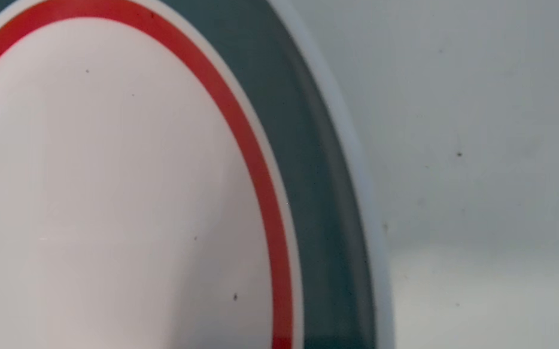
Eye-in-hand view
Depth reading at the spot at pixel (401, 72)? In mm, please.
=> 118 millimeters
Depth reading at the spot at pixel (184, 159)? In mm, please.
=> 97 millimeters
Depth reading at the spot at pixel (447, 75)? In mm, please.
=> 116 millimeters
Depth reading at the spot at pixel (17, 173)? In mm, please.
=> 121 millimeters
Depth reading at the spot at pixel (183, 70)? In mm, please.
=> 94 millimeters
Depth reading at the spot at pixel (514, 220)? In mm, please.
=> 114 millimeters
